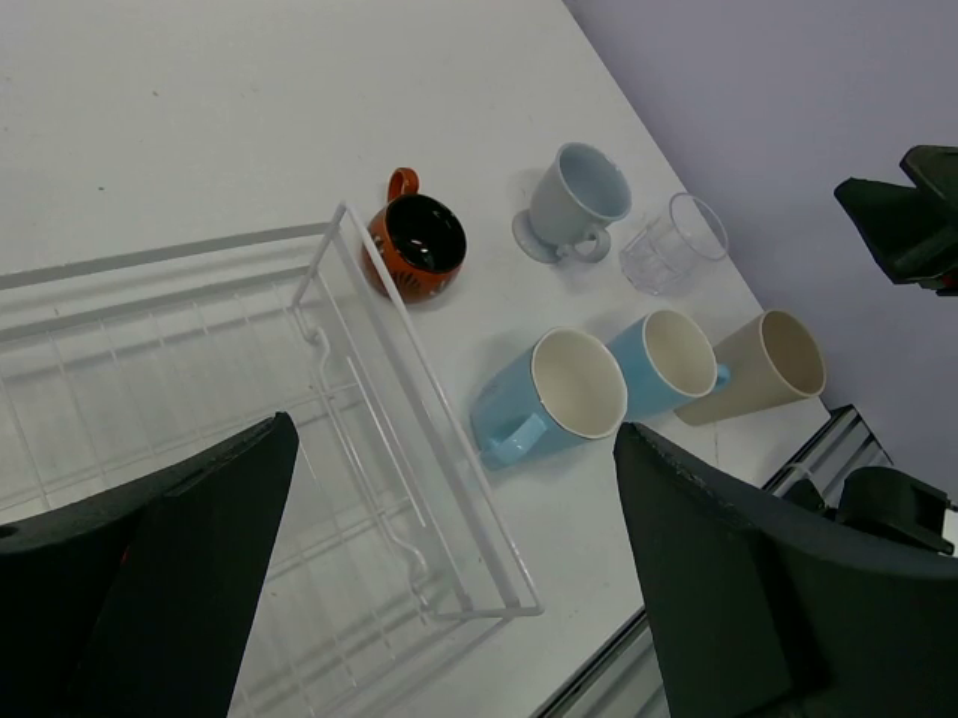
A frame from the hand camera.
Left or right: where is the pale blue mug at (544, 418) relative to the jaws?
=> For the pale blue mug at (544, 418), it's right.
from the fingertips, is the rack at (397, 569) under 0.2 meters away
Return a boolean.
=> False
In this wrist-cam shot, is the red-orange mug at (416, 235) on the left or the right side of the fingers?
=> Left.
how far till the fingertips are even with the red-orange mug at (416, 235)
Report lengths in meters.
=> 0.323 meters ahead.
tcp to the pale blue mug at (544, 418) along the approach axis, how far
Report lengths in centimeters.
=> It's 13.7 centimeters.
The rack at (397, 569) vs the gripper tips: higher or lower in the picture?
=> The rack at (397, 569) is lower in the picture.
